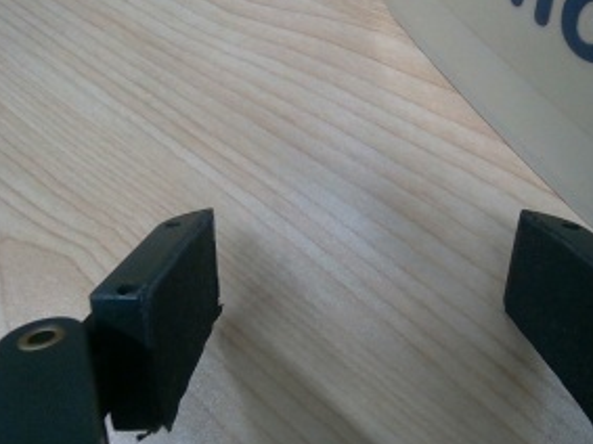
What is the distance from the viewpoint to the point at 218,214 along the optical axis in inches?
4.99

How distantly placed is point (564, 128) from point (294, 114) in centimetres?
7.5

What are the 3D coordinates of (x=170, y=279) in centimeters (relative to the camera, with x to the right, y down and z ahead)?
(-2.0, 0.9, 7.2)

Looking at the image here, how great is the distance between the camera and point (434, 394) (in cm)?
9.5

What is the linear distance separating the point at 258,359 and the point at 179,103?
89 millimetres

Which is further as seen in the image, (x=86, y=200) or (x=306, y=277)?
(x=86, y=200)

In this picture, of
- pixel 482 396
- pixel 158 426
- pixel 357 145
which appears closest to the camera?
pixel 158 426

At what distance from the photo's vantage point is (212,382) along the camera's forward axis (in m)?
0.10

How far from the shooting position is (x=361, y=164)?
5.06 inches

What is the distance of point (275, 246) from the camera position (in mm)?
119

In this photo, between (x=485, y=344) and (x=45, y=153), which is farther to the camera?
(x=45, y=153)

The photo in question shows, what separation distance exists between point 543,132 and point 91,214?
0.405ft

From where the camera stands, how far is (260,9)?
17.1 cm

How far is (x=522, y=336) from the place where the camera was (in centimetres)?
9.9

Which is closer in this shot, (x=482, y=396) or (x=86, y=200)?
(x=482, y=396)

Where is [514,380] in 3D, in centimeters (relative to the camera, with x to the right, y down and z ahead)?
(4.6, 3.4, 9.5)

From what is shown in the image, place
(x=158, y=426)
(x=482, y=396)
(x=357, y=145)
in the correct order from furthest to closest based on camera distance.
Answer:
(x=357, y=145)
(x=482, y=396)
(x=158, y=426)

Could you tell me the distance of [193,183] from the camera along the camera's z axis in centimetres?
13.4

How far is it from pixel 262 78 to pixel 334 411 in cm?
10.6

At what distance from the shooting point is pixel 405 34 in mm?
153

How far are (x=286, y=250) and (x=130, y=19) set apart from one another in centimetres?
12.1

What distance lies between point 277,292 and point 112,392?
0.165 ft

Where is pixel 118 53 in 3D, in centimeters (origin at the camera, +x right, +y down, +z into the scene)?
(-6.5, -6.2, 16.9)
